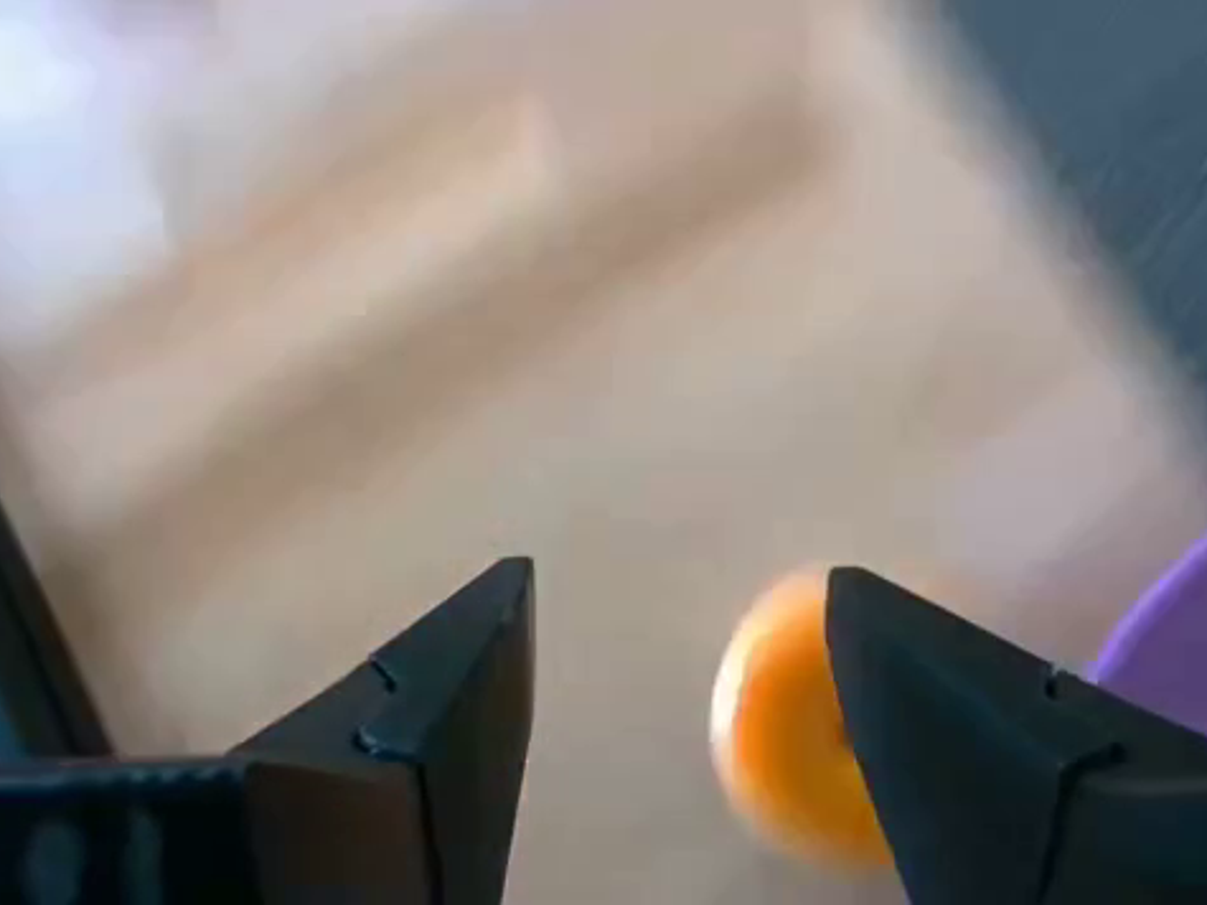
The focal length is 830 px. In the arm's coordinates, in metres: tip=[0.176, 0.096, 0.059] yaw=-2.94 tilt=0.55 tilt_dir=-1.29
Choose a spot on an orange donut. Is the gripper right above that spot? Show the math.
Orange donut: at (761, 715)
Going straight down, the gripper lands at: (682, 606)
Offset right in the picture ≈ 0.016 m
Offset up in the picture ≈ -0.023 m
Picture right, in the arm's axes = (cos(yaw), sin(yaw)) = (cos(-2.94), sin(-2.94)) = (-0.980, -0.200)
Picture up, in the arm's axes = (-sin(yaw), cos(yaw)) = (0.200, -0.980)
Move = offset right * picture right + offset up * picture up = 0.016 * (-0.980, -0.200) + (-0.023) * (0.200, -0.980) = (-0.020, 0.019) m
Target = tip + move = (0.176, 0.096) + (-0.020, 0.019) = (0.156, 0.115) m
Distance to move = sqrt((-0.020)^2 + 0.019^2) = 0.028 m
Lined up (within 0.02 m)? 0.028 >= 0.02, so no
